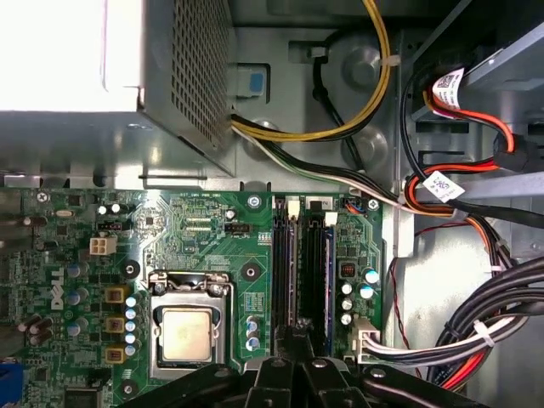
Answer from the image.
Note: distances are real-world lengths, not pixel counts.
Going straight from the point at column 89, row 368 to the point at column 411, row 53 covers 28.1 centimetres.
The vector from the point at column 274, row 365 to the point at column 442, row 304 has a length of 15.7 centimetres.
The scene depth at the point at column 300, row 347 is 13.3 centimetres.
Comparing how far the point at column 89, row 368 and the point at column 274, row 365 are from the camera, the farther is the point at column 89, row 368.
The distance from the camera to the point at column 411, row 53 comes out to 21.0 centimetres.
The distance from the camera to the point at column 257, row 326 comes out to 20.4 centimetres.
